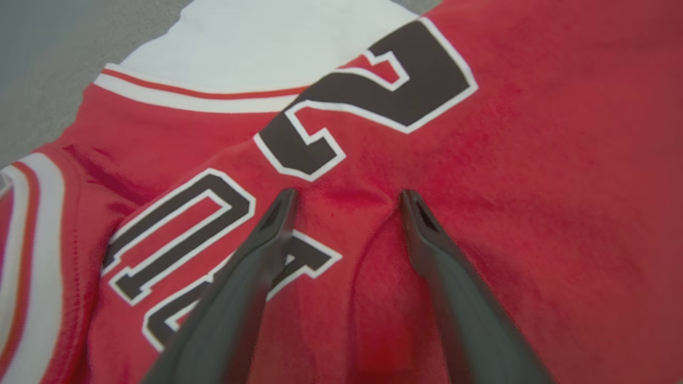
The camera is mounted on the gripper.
Which is the closer of the two, pixel (384, 104) or pixel (121, 113)?
Pixel (384, 104)
Pixel (191, 119): more than 0.06 metres from the lens or not?
Yes
Using depth, how far is pixel (121, 113) from pixel (414, 218)?
0.163 metres
From where this photo was taken, how far away is pixel (414, 218)?
0.084 metres
How far into the scene is pixel (475, 341), counting from the camera?
0.054 metres
How far away from the viewer does pixel (604, 139) sit?
0.094 metres
Could you estimate how far pixel (138, 298) is from the camera?
0.095 metres
Could you tell me how far apart pixel (604, 139) and pixel (384, 104) really are?
0.084 metres
